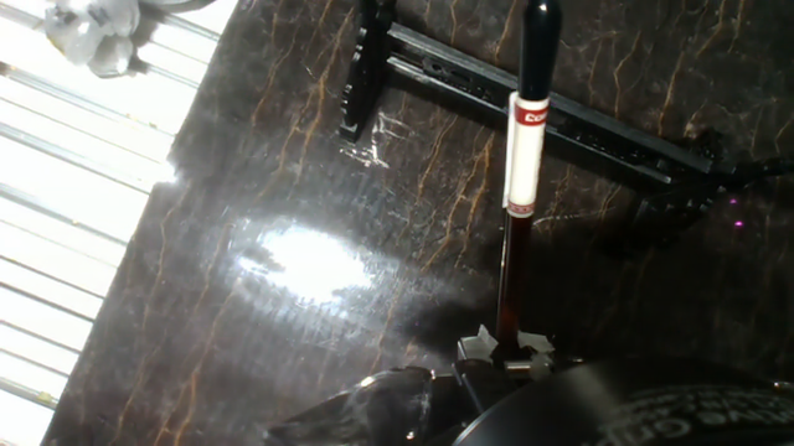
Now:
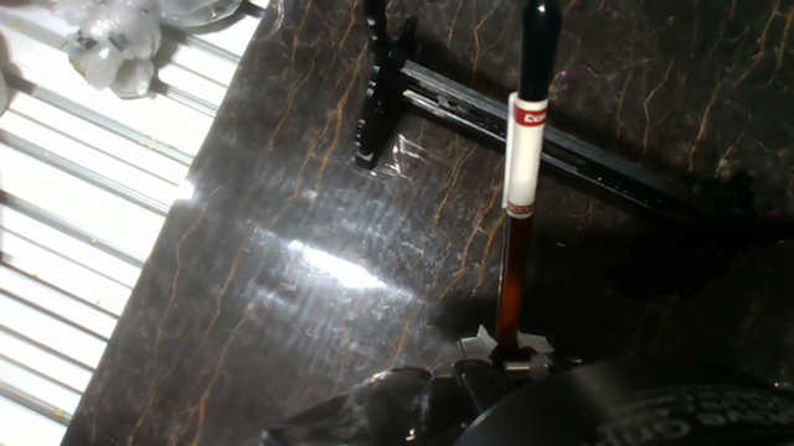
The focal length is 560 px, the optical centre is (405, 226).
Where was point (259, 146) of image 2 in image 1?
[242, 122]
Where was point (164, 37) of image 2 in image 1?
[143, 15]
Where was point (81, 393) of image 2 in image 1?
[67, 375]
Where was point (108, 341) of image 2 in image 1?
[94, 321]
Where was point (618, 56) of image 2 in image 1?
[588, 28]
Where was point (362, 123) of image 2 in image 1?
[349, 88]
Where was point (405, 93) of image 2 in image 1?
[389, 60]
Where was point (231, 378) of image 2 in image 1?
[221, 353]
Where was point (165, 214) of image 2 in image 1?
[148, 193]
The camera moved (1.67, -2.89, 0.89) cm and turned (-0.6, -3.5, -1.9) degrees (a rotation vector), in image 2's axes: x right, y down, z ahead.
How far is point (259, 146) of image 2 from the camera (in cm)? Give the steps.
Same point in image 1: (242, 122)
Lens distortion: small
Without the rotation = (242, 122) rotated by (0.6, 3.5, 1.9) degrees = (282, 113)
Parallax in y = 113 − 146 = -33 px
Pixels from centre = 113 − 226 = -113 px
Depth = (focal length × move down − pixels from centre × move ahead) / parallax = (560 × (-2.89) − (-113) × 0.89) / (-33) = (-1618.4 − (-100.57)) / (-33) = -1517.83 / (-33) = 46.0 cm
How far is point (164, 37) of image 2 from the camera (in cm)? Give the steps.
Same point in image 1: (143, 15)
Lens distortion: small
Without the rotation = (143, 15) rotated by (0.6, 3.5, 1.9) degrees = (190, 6)
Parallax in y = 6 − 37 = -31 px
Pixels from centre = 6 − 226 = -220 px
Depth = (focal length × move down − pixels from centre × move ahead) / parallax = (560 × (-2.89) − (-220) × 0.89) / (-31) = (-1618.4 − (-195.8)) / (-31) = -1422.6 / (-31) = 45.9 cm
